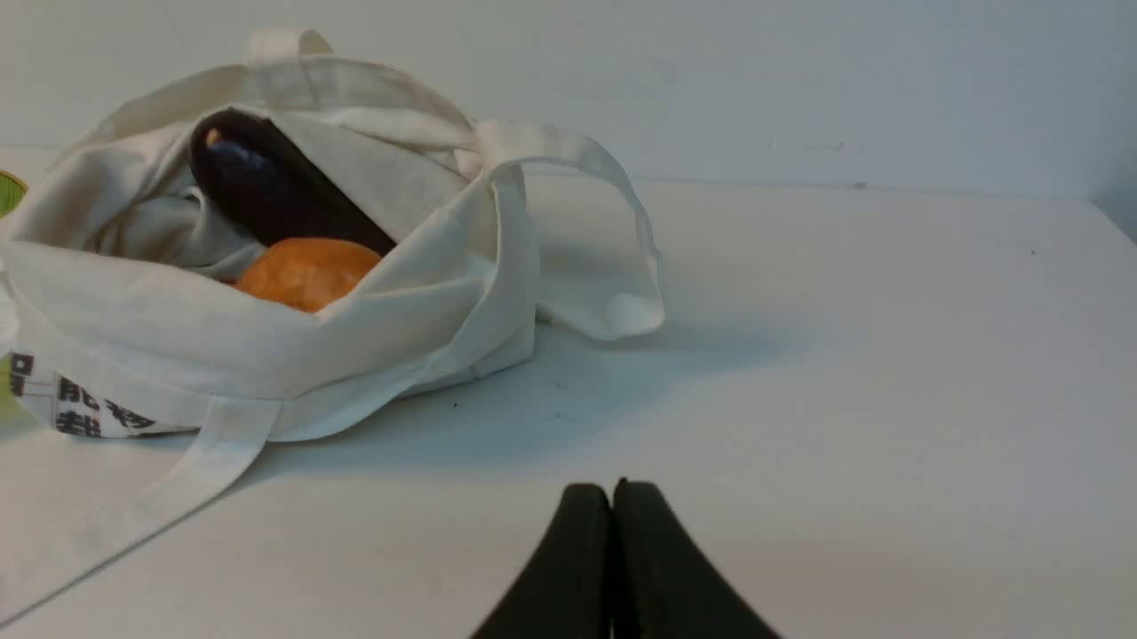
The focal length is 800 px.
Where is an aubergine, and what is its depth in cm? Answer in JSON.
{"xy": [266, 187], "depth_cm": 34.1}
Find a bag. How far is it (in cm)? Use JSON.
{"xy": [155, 353], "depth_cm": 28.7}
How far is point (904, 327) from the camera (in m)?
0.416
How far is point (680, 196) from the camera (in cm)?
52.9
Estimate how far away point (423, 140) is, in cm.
37.3
